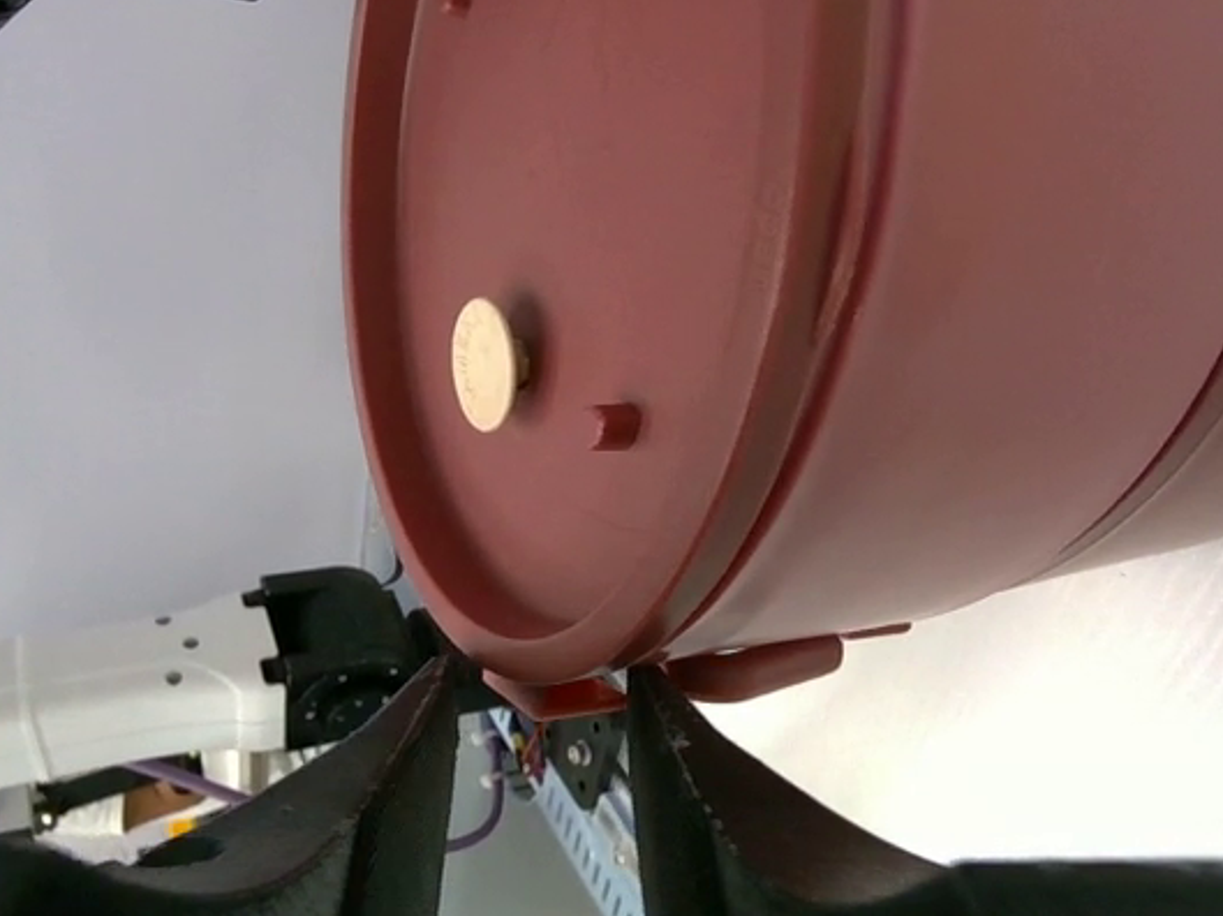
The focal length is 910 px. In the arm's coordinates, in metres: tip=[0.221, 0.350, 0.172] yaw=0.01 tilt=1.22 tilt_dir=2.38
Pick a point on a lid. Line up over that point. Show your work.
Lid: at (599, 172)
Going straight down, the gripper lands at: (1111, 583)
Offset right in the image ≈ 0.020 m, ignoring height (the point only appears left of the landing spot because of the viewpoint)
Offset up in the image ≈ 0.073 m
Image right, in the arm's axes = (cos(yaw), sin(yaw)) = (cos(0.01), sin(0.01)) = (1.000, 0.010)
Image up, in the arm's axes = (-sin(yaw), cos(yaw)) = (-0.010, 1.000)
Move = offset right × image right + offset up × image up = 0.020 × (1.000, 0.010) + 0.073 × (-0.010, 1.000) = (0.019, 0.073) m
Goal = tip + move = (0.221, 0.350) + (0.019, 0.073) = (0.240, 0.423) m
Length of the move = √(0.019² + 0.073²) = 0.075 m
Lined up before moving (within 0.02 m)? 0.075 ≥ 0.02, so no
